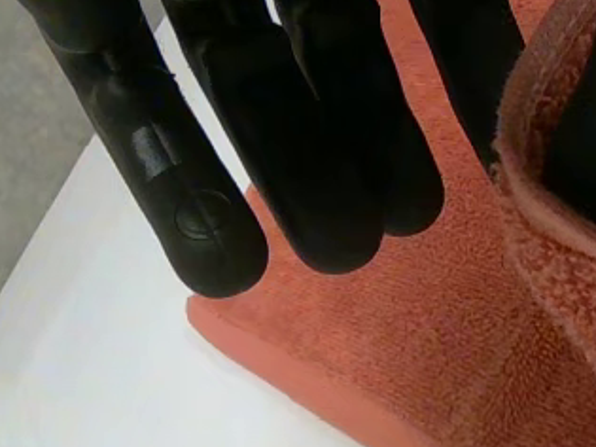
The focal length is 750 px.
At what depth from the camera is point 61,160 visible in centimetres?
68.5

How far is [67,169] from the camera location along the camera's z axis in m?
0.689

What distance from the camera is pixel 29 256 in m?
0.674

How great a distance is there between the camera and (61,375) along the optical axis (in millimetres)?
486

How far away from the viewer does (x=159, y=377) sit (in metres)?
0.382

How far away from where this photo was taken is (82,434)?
1.386 feet

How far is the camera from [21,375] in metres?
0.546

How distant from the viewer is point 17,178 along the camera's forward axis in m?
0.676

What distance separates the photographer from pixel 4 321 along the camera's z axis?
645mm
